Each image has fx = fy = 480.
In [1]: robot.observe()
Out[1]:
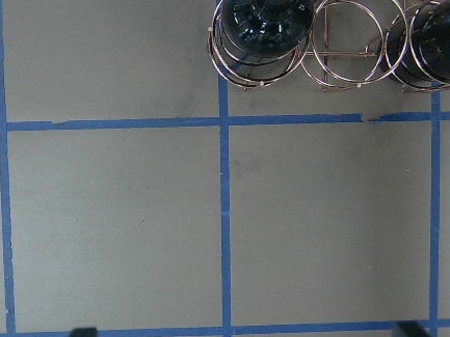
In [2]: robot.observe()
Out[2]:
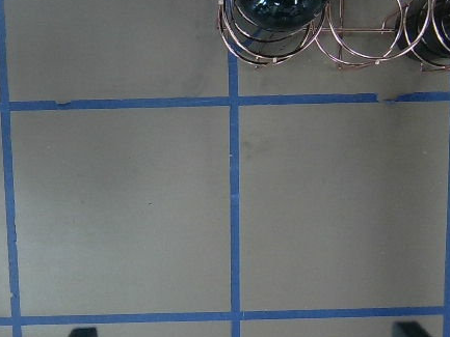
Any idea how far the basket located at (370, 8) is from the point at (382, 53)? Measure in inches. approx. 1.9 inches
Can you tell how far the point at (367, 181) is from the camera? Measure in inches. approx. 20.8 inches
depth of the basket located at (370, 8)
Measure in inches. approx. 19.9 inches
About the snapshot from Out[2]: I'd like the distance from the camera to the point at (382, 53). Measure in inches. approx. 20.2 inches
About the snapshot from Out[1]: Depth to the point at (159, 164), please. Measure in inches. approx. 21.0 inches
